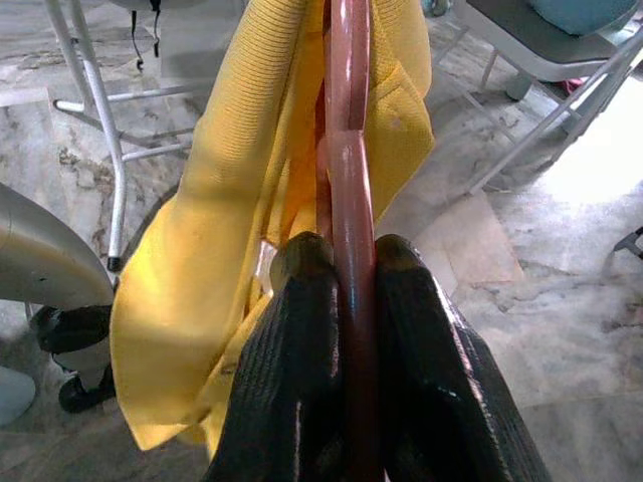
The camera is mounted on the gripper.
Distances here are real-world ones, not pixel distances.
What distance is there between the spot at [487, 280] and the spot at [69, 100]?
124.5 cm.
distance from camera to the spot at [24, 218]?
38.3 cm.
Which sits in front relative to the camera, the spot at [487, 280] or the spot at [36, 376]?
The spot at [36, 376].
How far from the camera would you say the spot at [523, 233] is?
112.5 cm.
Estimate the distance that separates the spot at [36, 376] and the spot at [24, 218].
52.1 cm.
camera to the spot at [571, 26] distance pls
100.5 cm.
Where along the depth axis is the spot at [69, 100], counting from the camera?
114.5 cm.
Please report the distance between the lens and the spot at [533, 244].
110.6 cm.
